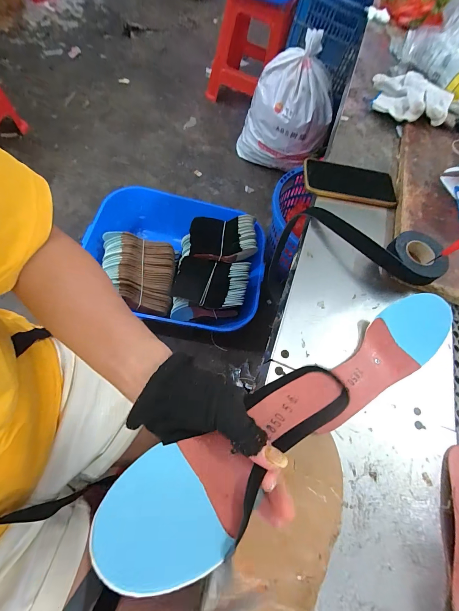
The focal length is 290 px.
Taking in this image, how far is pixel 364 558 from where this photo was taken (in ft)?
0.857

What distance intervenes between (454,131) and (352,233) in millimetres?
415

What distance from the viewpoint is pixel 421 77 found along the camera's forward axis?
23.40 inches

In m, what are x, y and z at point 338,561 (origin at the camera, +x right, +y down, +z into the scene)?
(0.099, 0.233, 0.258)

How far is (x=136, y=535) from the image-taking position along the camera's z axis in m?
0.149

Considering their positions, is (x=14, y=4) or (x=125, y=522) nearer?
(x=125, y=522)

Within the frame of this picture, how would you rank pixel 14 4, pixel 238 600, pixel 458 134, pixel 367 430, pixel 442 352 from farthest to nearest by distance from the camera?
pixel 14 4
pixel 458 134
pixel 442 352
pixel 367 430
pixel 238 600

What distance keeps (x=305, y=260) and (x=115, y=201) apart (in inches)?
37.45

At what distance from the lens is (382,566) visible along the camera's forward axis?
0.857 ft

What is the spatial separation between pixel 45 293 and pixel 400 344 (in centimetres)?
39.8

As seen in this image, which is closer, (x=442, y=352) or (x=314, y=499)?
(x=314, y=499)

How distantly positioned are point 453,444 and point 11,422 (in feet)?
1.549

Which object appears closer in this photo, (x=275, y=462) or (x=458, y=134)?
(x=275, y=462)

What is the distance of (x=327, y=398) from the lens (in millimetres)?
257

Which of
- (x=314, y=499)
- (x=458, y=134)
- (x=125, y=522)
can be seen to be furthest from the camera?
(x=458, y=134)

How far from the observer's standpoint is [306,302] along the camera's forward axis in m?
0.382

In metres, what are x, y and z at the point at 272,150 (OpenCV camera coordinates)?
(0.204, -0.744, 1.373)

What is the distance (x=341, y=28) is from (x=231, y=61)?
103.5 cm

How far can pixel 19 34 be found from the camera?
167.7 centimetres

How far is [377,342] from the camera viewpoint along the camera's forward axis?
35.5 cm

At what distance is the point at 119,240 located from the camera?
0.984 m

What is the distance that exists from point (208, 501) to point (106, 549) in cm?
6.6

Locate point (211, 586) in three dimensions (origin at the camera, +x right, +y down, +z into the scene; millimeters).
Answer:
(-15, 234, 239)
